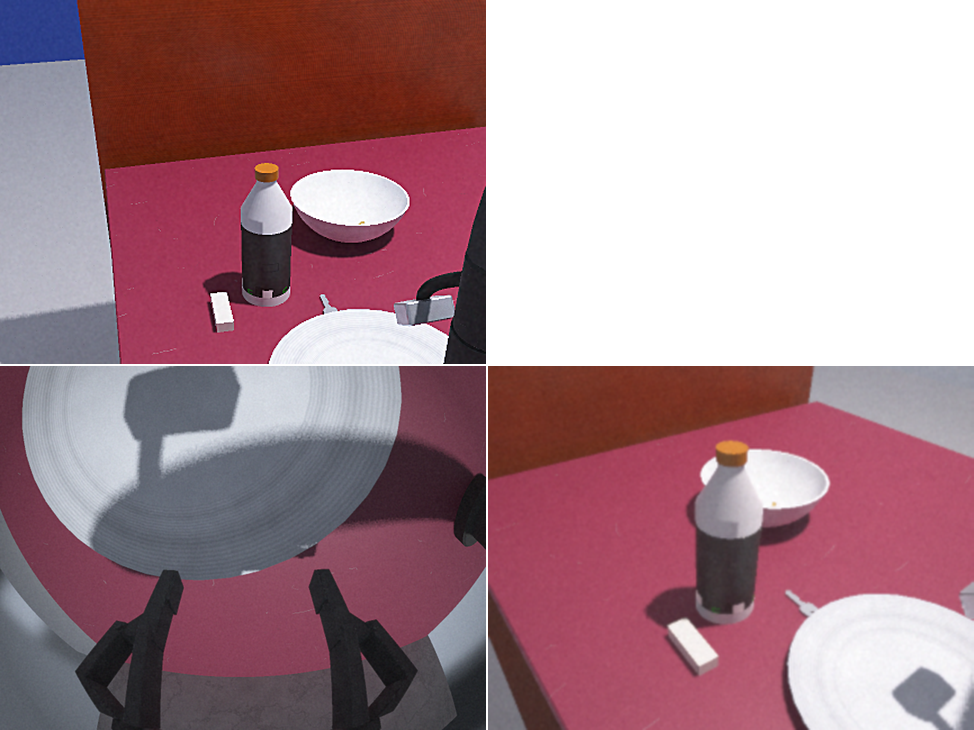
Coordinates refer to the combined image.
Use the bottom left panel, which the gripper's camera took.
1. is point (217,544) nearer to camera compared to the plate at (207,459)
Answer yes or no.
no
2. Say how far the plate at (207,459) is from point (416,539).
7.7 in
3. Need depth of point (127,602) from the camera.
7.1 in
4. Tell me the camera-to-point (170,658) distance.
11.3 in
